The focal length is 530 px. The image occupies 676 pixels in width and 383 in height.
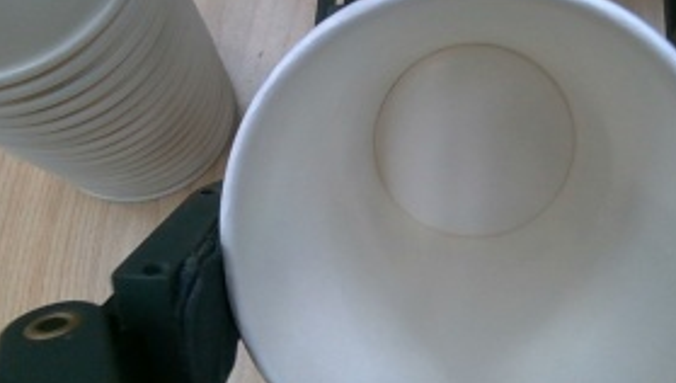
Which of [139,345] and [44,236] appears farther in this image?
[44,236]

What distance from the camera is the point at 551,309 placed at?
0.094 m

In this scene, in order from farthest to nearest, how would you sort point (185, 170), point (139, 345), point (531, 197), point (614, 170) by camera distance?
point (185, 170) → point (531, 197) → point (614, 170) → point (139, 345)

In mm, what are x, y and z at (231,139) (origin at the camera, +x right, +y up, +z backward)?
(-40, 20, -208)

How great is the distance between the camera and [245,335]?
0.081 metres

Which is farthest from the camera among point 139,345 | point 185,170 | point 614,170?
point 185,170

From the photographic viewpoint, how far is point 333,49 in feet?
0.240

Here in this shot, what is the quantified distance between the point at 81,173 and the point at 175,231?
104 mm

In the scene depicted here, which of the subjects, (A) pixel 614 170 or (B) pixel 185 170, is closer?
(A) pixel 614 170

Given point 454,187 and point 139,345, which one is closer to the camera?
point 139,345

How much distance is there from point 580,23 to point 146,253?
67 mm

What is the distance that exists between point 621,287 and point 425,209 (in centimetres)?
6.5

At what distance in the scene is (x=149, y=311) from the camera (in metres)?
0.071

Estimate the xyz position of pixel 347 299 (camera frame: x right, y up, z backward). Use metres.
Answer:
(0.002, -0.020, -0.096)

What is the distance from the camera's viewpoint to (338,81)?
3.36 inches

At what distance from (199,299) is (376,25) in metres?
0.045

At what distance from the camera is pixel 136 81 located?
0.447 ft

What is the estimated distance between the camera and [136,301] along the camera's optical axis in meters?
0.071

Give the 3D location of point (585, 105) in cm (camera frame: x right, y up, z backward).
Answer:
(4.9, 1.7, -10.1)

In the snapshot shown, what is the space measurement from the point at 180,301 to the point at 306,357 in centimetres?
2.4

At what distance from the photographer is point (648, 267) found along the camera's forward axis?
8.1 centimetres

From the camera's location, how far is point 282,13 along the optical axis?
21.9 centimetres

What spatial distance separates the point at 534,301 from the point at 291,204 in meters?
0.051
